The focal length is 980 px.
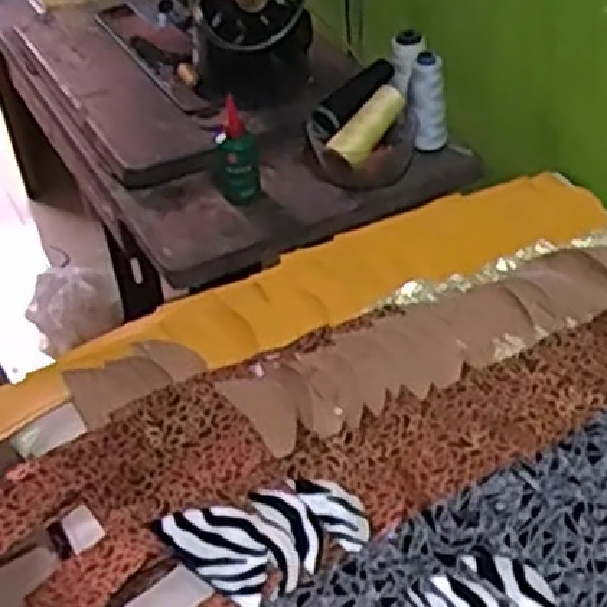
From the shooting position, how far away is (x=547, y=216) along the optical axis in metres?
0.98

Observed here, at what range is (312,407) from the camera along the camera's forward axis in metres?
0.83

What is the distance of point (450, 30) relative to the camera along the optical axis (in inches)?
47.28

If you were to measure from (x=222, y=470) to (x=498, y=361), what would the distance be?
25.2cm

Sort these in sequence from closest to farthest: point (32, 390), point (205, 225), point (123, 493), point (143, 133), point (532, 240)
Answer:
1. point (123, 493)
2. point (32, 390)
3. point (532, 240)
4. point (205, 225)
5. point (143, 133)

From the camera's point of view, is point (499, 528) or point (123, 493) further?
point (123, 493)

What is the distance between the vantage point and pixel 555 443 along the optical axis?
76.8 cm

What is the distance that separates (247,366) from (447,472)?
0.20m

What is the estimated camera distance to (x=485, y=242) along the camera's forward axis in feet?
3.20

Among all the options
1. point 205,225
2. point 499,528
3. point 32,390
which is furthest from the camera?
point 205,225

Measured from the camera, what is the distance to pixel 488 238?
978 mm

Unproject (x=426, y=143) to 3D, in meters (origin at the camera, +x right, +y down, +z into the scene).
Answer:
(0.143, -0.187, 1.136)

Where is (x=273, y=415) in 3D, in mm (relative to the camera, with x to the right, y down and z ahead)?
(-24, 93, 826)

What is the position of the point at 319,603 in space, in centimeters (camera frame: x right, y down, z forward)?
(1.1, 20.2, 67.9)

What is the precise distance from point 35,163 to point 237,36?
64.73 inches

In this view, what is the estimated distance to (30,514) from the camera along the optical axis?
783mm

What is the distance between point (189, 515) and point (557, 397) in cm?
31.1

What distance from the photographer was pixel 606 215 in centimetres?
98.0

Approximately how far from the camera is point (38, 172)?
2675 millimetres

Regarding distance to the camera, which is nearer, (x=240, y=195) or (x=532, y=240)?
(x=532, y=240)

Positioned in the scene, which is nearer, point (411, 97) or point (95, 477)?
point (95, 477)

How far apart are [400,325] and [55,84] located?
2.422 ft

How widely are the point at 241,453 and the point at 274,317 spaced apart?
0.495 feet
